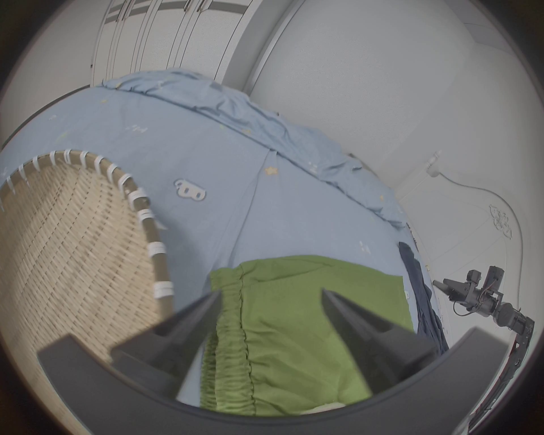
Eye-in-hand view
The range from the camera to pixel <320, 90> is 99 cm.
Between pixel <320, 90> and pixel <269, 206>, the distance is 137 cm.
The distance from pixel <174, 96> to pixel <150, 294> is 56 cm.
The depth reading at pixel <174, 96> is 33 cm.
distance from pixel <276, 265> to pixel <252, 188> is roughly 15 cm
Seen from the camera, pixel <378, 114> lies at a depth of 101 cm.
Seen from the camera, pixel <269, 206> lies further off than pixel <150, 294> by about 16 cm.
